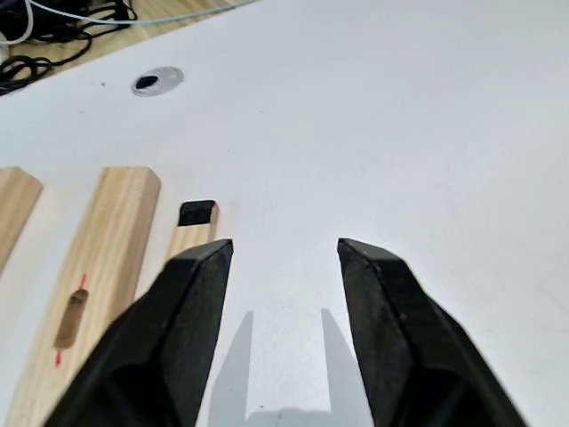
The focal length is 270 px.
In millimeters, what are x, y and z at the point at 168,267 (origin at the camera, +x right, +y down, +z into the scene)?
(-31, 10, 72)

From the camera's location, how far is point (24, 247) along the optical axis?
18.9cm

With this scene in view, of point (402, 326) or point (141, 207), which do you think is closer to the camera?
point (402, 326)

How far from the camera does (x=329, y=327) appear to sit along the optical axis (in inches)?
5.26

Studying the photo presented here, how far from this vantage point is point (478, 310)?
0.428 ft

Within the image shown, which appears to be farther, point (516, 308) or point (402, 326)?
point (516, 308)

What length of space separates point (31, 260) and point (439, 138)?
0.30 meters

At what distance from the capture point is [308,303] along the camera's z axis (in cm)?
14.1

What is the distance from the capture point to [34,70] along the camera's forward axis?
0.35 meters

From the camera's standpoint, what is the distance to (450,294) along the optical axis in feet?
0.45

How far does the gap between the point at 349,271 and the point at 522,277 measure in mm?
109

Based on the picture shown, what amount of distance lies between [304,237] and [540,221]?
0.435ft

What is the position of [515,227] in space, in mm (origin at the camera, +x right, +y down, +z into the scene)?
(129, -1, 151)

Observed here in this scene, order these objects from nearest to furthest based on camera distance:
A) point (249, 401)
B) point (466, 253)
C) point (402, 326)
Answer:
point (402, 326), point (249, 401), point (466, 253)

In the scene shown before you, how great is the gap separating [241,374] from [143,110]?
0.839ft

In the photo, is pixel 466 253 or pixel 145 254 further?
pixel 145 254

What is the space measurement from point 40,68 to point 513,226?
54.4cm

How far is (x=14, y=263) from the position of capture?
18.2cm

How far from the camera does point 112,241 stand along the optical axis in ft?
0.53

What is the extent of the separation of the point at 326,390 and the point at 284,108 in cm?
21.3

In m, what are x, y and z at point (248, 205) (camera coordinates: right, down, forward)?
(-0.024, -0.017, 0.183)

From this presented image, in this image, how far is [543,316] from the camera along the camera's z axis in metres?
0.12

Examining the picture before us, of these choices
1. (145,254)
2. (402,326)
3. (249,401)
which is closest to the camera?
(402,326)
